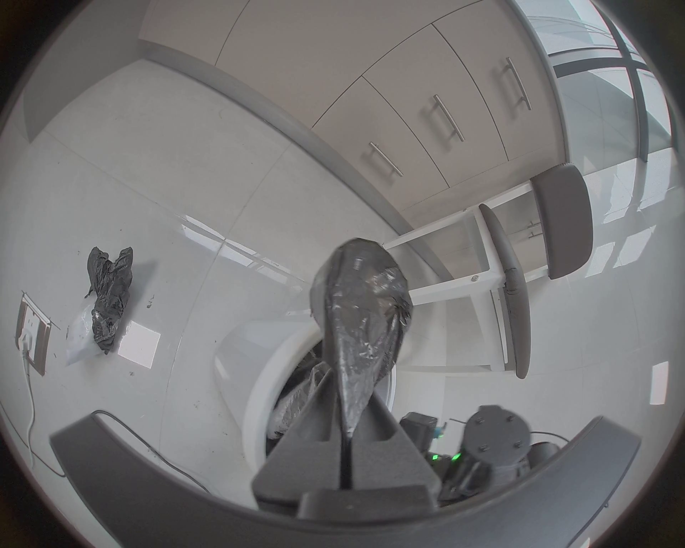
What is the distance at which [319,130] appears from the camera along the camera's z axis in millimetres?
475

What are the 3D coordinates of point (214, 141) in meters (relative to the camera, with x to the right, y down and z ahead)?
(-0.348, -0.363, 0.374)

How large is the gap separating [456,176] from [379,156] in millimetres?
266

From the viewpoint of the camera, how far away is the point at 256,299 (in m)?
0.385

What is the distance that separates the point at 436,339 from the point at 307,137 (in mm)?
1159

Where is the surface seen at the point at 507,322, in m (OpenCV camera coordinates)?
(0.319, 0.093, 0.274)

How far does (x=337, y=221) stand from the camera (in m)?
0.622

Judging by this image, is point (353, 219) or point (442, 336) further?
point (442, 336)

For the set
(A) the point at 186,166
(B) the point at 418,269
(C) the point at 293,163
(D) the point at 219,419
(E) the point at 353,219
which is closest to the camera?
(D) the point at 219,419

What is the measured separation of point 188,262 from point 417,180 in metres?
0.692

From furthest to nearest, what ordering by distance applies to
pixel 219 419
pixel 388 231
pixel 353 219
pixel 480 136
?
pixel 388 231, pixel 353 219, pixel 480 136, pixel 219 419

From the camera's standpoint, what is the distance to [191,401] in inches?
9.48

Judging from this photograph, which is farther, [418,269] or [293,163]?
[418,269]

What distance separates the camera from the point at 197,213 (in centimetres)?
32.8

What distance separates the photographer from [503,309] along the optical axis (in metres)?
0.270

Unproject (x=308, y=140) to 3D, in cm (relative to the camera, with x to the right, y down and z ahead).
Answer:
(-11.6, -46.3, 54.9)

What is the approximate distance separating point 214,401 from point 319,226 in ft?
1.724

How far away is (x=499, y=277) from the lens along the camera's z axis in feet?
0.816

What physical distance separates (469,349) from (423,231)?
0.817m

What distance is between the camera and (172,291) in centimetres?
27.2

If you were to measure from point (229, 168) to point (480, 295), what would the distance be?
64.0 cm

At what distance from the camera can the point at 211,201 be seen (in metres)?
0.353
